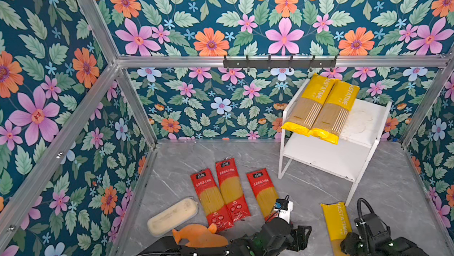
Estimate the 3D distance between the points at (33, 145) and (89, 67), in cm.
33.2
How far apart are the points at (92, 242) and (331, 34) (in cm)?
105.2
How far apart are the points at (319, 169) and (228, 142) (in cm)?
48.8
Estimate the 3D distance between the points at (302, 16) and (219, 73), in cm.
36.2
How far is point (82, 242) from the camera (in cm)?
82.9
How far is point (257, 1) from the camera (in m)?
0.81
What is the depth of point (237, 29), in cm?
87.1
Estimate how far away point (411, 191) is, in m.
1.06
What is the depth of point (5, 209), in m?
0.57
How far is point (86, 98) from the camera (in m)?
0.81
